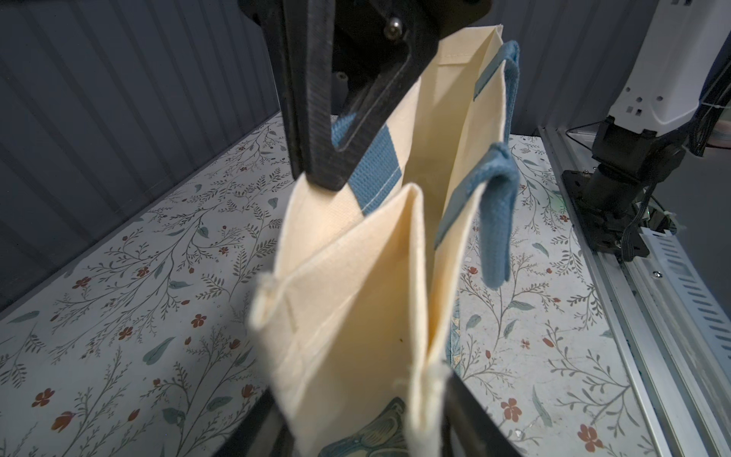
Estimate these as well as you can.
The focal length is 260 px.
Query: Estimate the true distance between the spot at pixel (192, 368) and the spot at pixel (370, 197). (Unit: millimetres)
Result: around 293 millimetres
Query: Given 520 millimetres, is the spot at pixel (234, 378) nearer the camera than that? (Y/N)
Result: Y
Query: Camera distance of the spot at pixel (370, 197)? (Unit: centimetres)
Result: around 10.6 centimetres
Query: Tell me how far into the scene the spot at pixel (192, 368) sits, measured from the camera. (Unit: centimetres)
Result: around 27.3 centimetres
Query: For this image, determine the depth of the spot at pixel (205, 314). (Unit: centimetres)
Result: around 31.5 centimetres
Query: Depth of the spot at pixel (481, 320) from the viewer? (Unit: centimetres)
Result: around 30.3 centimetres
